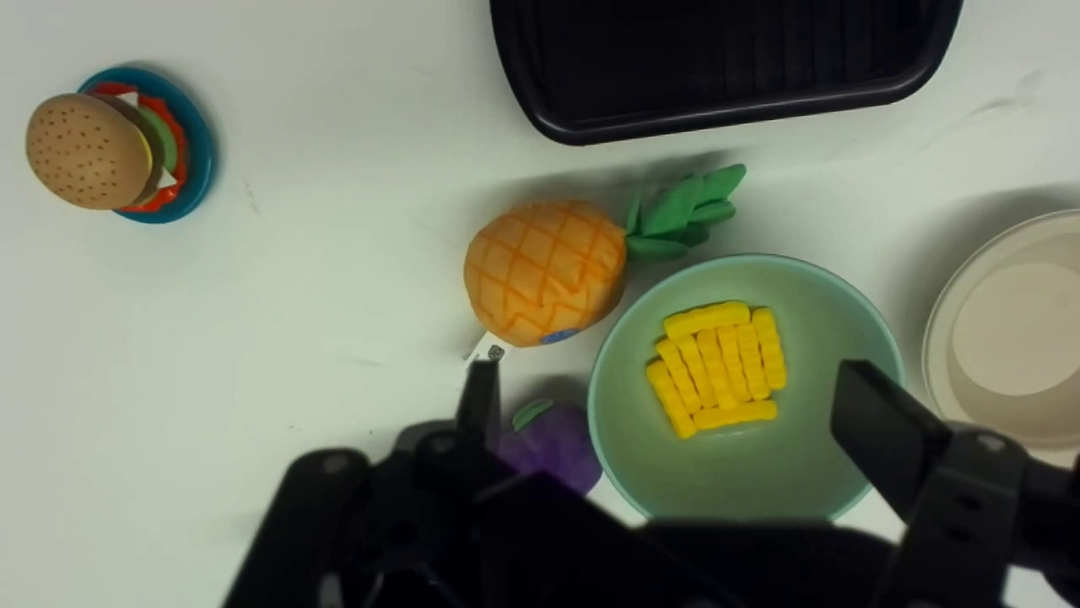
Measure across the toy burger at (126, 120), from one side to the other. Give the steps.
Actual size ~ 9.3 cm
Edge pixels: (105, 210), (139, 69)
Apparent size = sqrt((139 - 105)**2 + (210 - 69)**2) = 145 px
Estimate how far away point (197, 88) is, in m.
0.400
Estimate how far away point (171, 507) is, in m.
0.478
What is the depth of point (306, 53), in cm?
39.0
